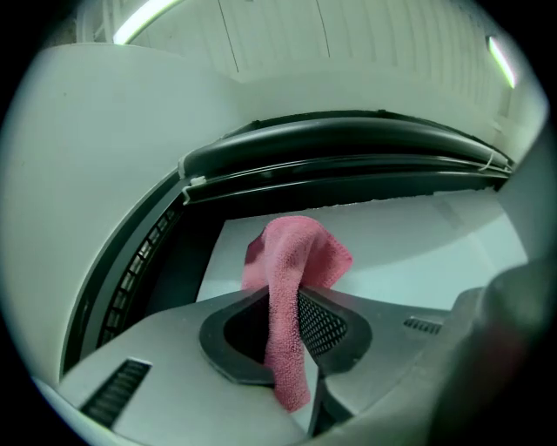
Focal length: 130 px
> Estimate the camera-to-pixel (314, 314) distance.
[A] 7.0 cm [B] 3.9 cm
[A] 7.0 cm
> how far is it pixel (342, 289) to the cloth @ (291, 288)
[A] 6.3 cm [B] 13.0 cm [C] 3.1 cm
[A] 6.3 cm
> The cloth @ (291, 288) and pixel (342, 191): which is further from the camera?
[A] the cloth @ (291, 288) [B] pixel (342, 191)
[B] pixel (342, 191)
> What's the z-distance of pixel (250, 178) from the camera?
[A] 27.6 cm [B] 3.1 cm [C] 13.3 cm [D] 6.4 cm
[C] 13.3 cm
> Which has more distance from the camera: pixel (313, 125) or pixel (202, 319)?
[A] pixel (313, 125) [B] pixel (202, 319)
[A] pixel (313, 125)
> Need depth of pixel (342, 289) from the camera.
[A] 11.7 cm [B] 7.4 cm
[A] 11.7 cm
